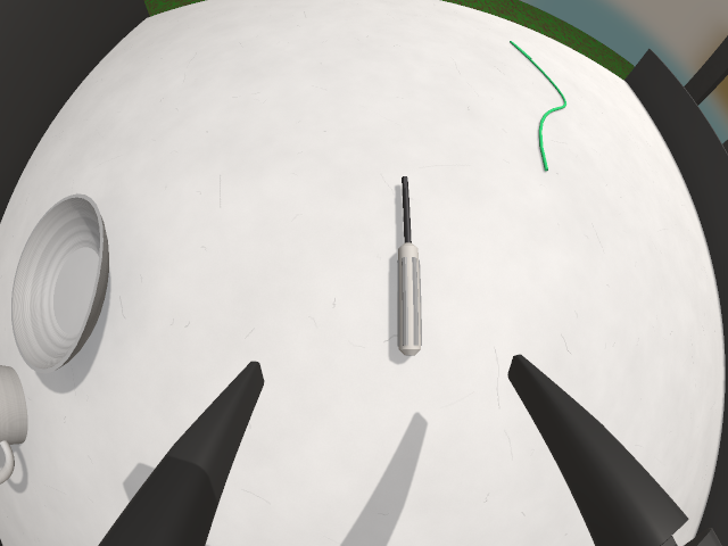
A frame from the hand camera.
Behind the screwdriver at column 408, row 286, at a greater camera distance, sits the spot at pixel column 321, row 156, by 3.7 cm.
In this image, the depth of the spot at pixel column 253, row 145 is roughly 19.1 cm.
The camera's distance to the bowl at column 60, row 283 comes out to 14.0 cm.
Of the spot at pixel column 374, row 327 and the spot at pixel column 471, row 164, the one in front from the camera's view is the spot at pixel column 374, row 327.
